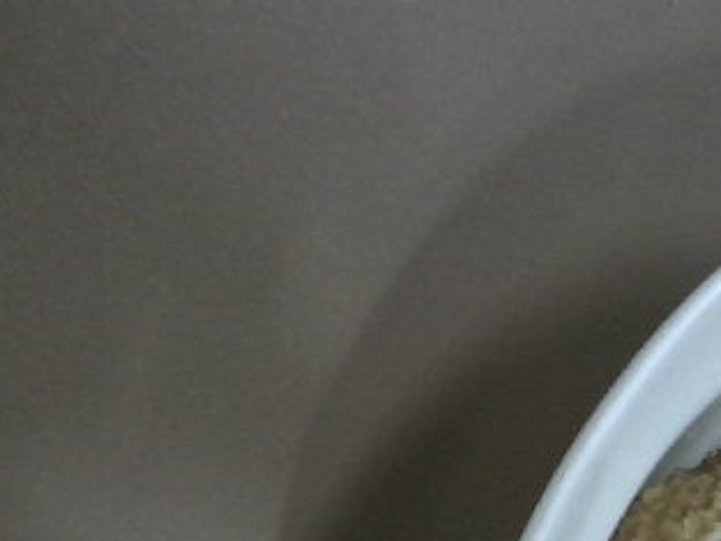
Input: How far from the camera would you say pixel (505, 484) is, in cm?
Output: 19.3 centimetres
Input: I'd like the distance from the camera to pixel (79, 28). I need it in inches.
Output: 5.9 inches
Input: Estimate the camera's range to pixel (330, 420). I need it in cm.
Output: 17.4 centimetres
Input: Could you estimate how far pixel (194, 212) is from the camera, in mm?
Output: 159 millimetres
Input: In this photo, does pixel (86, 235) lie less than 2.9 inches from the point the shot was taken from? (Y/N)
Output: N
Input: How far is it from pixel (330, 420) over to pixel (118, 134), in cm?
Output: 5.6 centimetres
